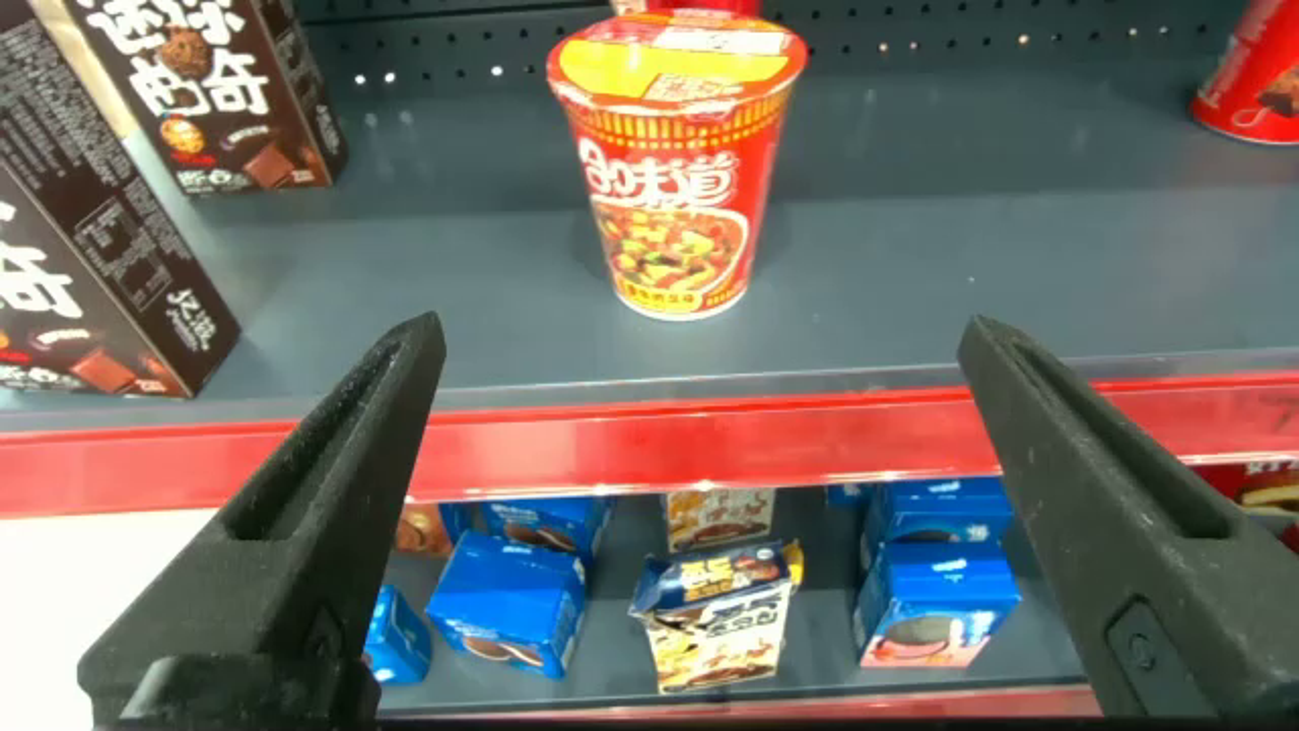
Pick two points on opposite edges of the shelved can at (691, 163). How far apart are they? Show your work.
Actual span ≈ 7.4 cm
Opposite edges: (573, 133), (768, 184)
Apparent span = √((768 − 573)² + (184 − 133)²) = 202 px
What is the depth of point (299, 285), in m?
0.328
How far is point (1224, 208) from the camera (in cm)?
33.5
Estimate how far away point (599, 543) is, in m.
0.673
